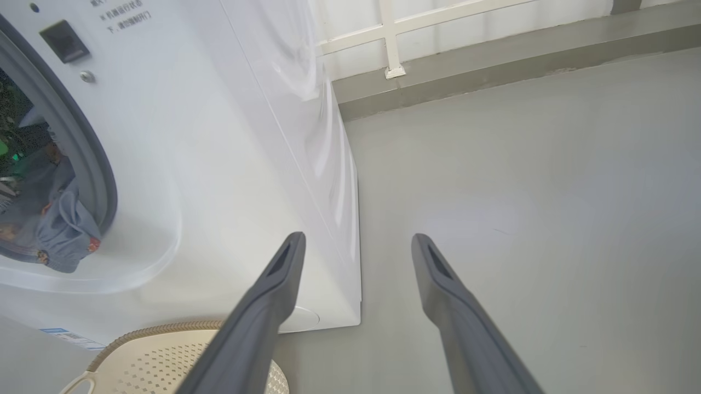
How much larger is the depth of pixel (356,198) than that of the machine at pixel (230,164) (cm)? Return JSON. -> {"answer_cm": 42}
Pixel (443,27) is it farther from camera than pixel (582,156)? Return JSON. -> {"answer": true}
Check whether pixel (227,178) lies at a greater depth than pixel (504,29). Return JSON. -> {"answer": false}
distance from the machine at pixel (230,164) to pixel (443,27) (cm)? Return JSON. -> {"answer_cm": 97}
Guess how far pixel (361,71) is from the lens. (in cm) Return JSON. -> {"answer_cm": 97}
Checking: how far is pixel (361,71) from pixel (227,178) (cm)? Return JSON. -> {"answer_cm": 89}
